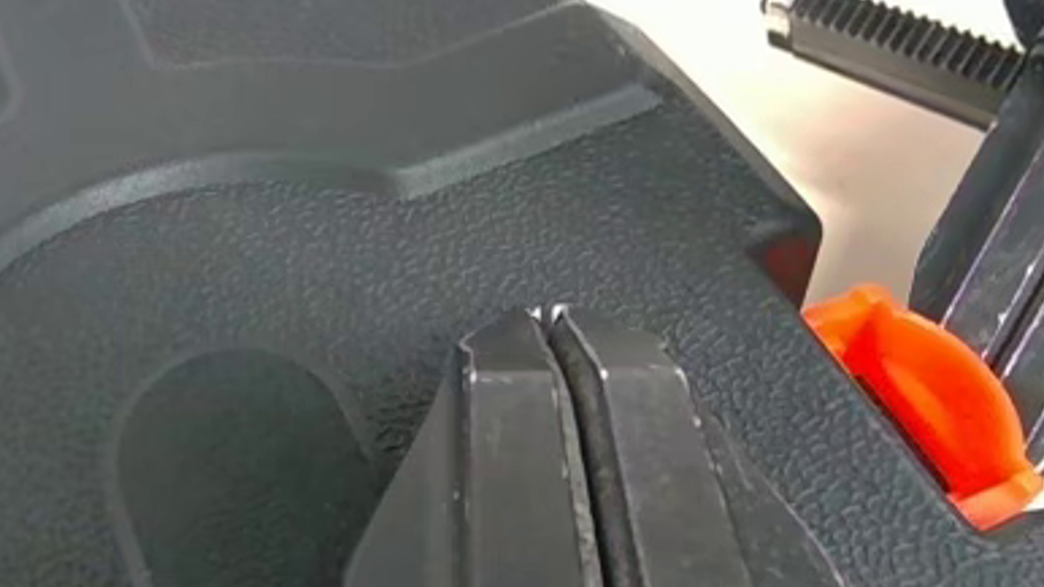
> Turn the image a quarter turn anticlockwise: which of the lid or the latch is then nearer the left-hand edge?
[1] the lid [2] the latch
1
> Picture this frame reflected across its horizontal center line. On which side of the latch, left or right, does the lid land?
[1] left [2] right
1
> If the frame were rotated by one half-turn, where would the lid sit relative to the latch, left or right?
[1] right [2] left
1
